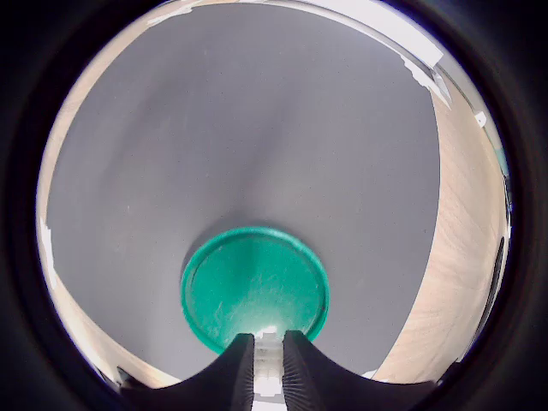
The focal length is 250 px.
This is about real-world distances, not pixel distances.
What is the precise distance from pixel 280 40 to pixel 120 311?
0.837 feet

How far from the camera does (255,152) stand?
140mm

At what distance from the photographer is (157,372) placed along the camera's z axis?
11.2 cm

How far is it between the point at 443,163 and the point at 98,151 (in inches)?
12.09

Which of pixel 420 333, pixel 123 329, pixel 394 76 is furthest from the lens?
pixel 394 76

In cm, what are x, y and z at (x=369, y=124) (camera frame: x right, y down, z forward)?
(6.9, -6.5, 15.5)

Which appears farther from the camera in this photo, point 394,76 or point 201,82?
point 394,76

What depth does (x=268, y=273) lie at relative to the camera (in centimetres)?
13.3

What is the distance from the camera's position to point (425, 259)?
0.15 metres

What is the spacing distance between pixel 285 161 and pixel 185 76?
105mm

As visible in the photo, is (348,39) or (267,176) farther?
(348,39)

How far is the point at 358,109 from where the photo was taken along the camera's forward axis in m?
0.15

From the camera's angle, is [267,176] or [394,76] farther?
[394,76]

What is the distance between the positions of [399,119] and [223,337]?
0.21 meters

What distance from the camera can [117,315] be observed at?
0.374 feet

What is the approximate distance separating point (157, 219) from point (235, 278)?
5.7 centimetres

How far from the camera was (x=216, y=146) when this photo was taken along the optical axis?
0.451ft

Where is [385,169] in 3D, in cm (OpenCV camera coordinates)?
(7.7, -3.0, 15.3)

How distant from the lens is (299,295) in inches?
5.27

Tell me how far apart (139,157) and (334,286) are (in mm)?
150

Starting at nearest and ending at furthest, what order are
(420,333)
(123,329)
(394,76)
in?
(123,329), (420,333), (394,76)

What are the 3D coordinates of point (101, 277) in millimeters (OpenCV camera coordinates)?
(-128, 48, 115)

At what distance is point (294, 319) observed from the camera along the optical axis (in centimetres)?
13.2
